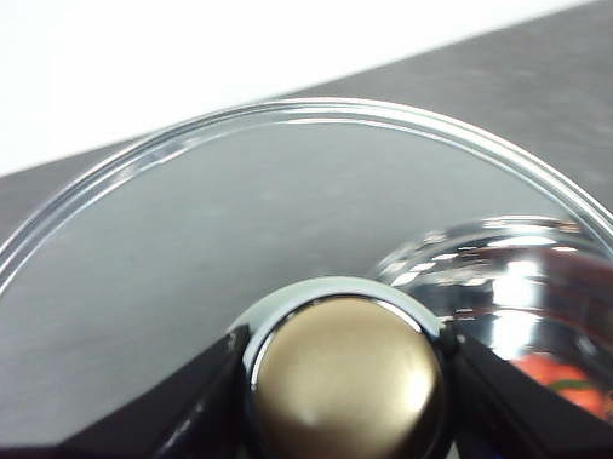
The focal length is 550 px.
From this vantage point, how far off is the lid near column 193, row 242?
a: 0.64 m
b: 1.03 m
a
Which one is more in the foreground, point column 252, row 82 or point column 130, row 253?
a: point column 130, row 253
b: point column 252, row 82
a
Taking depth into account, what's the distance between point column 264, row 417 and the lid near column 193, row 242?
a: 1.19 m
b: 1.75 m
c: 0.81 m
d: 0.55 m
d
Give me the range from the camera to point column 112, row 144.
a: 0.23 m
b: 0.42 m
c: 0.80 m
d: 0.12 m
c
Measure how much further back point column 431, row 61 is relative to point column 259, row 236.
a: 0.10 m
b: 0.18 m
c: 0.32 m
b
